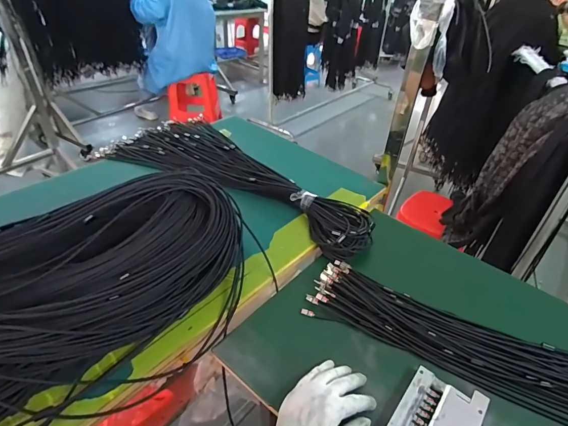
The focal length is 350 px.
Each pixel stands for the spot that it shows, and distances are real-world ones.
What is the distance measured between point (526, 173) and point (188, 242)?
2.968 feet

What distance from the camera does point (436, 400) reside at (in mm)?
474

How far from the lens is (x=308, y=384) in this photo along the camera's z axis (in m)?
0.475

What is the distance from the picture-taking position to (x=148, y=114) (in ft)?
8.814

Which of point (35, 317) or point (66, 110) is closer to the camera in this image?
point (35, 317)

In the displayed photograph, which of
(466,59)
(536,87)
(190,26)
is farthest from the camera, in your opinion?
(190,26)

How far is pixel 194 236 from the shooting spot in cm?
58.3

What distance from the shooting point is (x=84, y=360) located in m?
0.499

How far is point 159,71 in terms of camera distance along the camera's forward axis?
235.6 cm

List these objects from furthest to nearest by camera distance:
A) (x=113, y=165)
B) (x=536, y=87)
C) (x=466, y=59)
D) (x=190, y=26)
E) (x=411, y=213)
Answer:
(x=190, y=26) → (x=411, y=213) → (x=466, y=59) → (x=536, y=87) → (x=113, y=165)

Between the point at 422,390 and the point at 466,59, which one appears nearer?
the point at 422,390

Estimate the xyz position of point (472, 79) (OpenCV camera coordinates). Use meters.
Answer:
(0.715, -0.507, 1.250)

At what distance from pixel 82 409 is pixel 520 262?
105.5 centimetres

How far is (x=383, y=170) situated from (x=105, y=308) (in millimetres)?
721

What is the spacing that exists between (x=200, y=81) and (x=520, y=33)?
1945 mm

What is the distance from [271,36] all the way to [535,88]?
1.609m

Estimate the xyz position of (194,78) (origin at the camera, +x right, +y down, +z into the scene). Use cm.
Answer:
(-61.3, -94.2, 250.4)

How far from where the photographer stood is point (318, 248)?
0.712 m

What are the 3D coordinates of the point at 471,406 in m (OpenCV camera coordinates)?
(0.264, 0.271, 0.462)

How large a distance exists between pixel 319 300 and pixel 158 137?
67.8 centimetres

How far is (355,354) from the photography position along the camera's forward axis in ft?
1.773

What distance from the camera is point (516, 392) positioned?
47.6cm

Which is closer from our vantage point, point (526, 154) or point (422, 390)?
point (422, 390)
